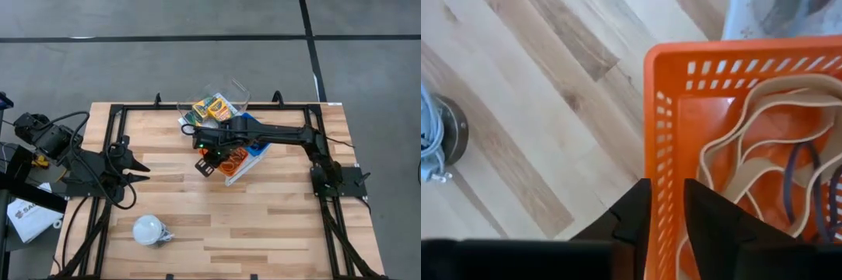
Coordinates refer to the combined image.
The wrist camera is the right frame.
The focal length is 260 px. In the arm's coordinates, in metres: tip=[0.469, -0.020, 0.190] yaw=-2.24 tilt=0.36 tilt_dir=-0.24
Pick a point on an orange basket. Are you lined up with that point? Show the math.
Orange basket: pixel (770, 64)
Spot straight below the gripper: (673, 170)
Error right in the picture ≈ 0.046 m
Error up in the picture ≈ 0.056 m
Picture right, in the arm's axes = (cos(yaw), sin(yaw)) = (cos(-2.24), sin(-2.24)) = (-0.620, -0.784)
Picture up, in the arm's axes = (-sin(yaw), cos(yaw)) = (0.784, -0.620)
Move = error right × picture right + error up × picture up = 0.046 × (-0.620, -0.784) + 0.056 × (0.784, -0.620) = (0.015, -0.071) m
Goal = tip + move = (0.469, -0.020) + (0.015, -0.071) = (0.484, -0.091) m
Length of the move = √(0.015² + (-0.071)²) = 0.073 m
Lined up (within 0.02 m)? 0.073 ≥ 0.02, so no
